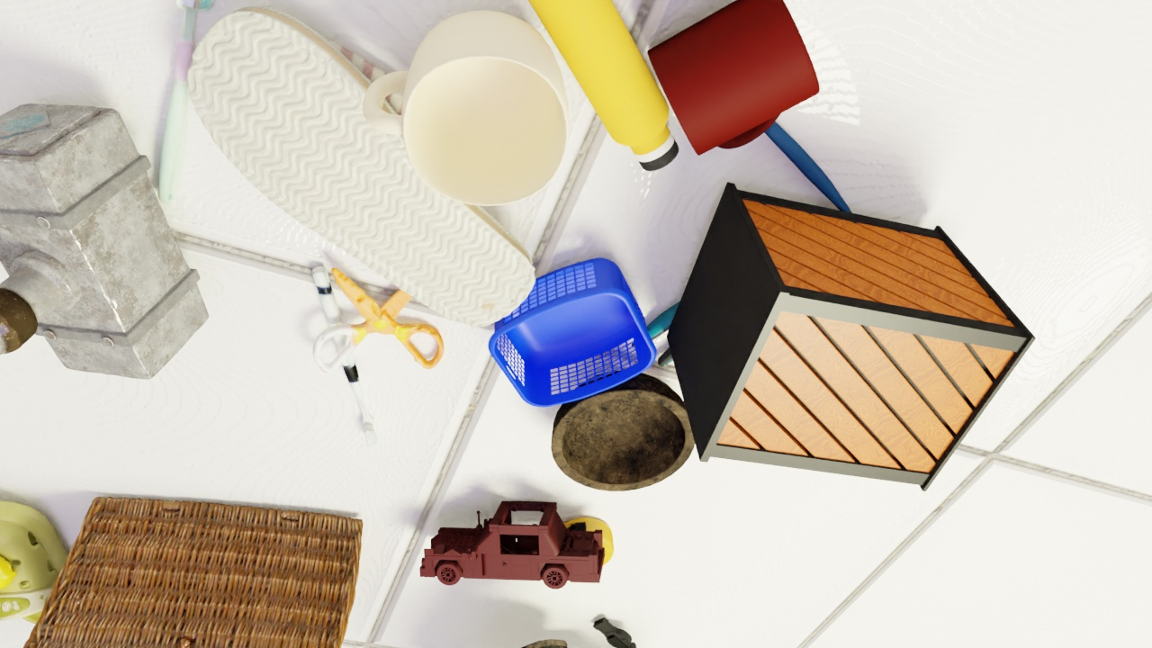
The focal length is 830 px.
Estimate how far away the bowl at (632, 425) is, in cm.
71.0
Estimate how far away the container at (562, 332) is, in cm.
64.3
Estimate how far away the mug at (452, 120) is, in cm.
50.0
